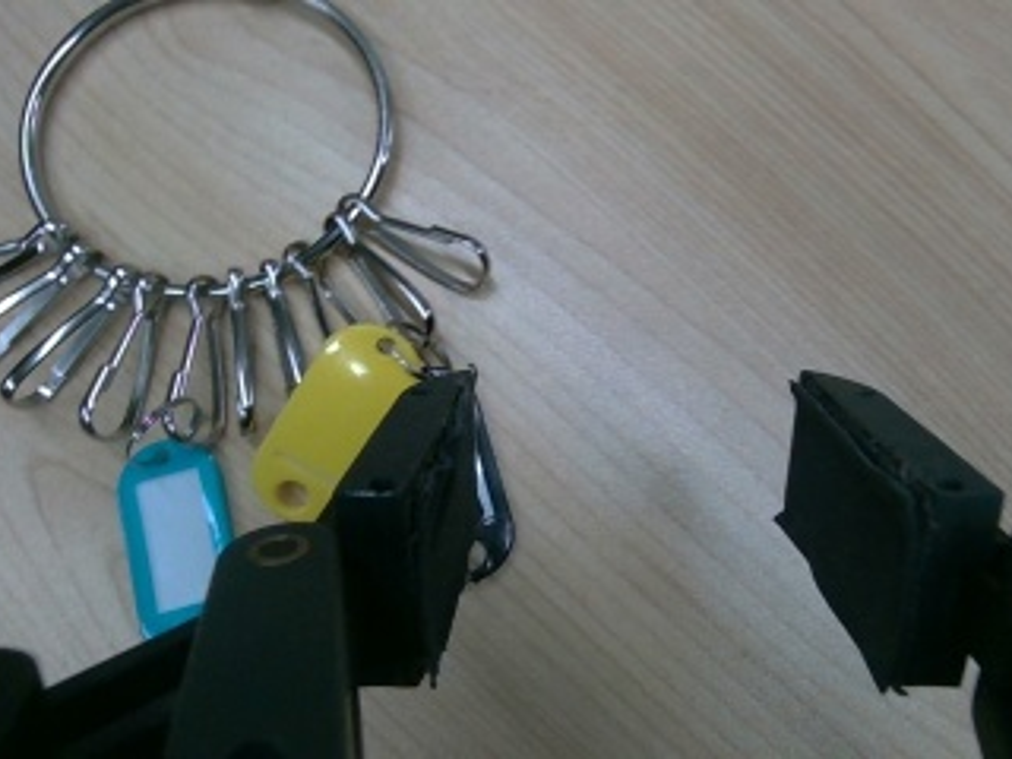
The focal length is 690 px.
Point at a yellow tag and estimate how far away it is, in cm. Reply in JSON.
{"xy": [330, 412], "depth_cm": 13.9}
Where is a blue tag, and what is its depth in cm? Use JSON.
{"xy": [172, 529], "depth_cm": 14.4}
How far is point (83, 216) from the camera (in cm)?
16.0
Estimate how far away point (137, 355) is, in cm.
15.3
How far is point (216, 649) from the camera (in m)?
0.056
